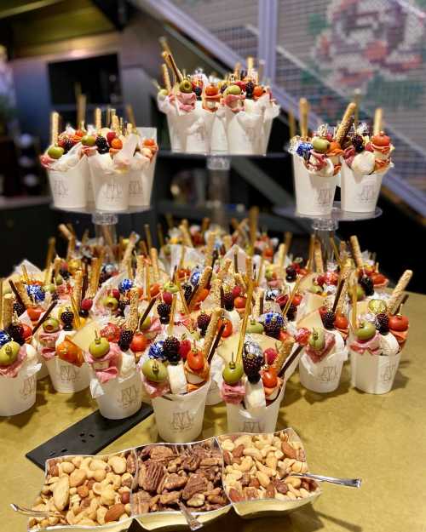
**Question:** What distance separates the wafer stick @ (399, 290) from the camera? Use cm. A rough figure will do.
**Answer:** 104cm

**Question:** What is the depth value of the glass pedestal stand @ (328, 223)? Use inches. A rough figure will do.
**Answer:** 47in

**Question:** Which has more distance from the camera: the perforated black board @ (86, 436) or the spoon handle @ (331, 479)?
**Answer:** the perforated black board

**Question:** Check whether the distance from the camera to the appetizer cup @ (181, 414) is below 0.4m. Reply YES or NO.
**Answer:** NO

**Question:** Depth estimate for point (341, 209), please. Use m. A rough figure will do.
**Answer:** 1.17m

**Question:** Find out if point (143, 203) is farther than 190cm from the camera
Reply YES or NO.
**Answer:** NO

